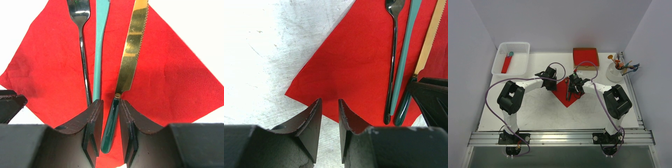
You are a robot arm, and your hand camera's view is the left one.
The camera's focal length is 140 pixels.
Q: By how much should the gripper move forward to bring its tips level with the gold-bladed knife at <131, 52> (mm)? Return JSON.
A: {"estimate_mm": 34}
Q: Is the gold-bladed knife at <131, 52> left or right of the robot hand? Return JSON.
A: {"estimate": "right"}
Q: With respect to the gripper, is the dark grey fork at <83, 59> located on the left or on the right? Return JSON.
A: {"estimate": "left"}
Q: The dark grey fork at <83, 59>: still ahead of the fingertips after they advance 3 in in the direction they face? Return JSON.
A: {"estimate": false}
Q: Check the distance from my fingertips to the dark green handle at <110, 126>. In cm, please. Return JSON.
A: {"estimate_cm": 3.7}
